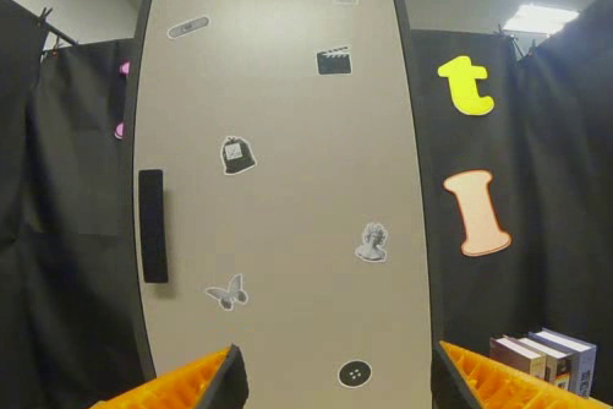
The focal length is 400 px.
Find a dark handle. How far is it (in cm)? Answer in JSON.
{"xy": [152, 225], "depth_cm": 41.4}
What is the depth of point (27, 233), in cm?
103.0
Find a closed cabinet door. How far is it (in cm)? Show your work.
Location: (284, 214)
Opposite edges: (137, 219), (425, 208)
Size in the image = √((425 - 137)² + (219 - 208)²) = 288 px
Physical size ≈ 33.4 cm
Depth = focal length · physical size / size in the image = 400 · 33.4 / 288 = 46.4 cm
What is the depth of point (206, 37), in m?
0.481
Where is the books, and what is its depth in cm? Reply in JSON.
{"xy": [554, 361], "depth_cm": 49.8}
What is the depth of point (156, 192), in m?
0.417
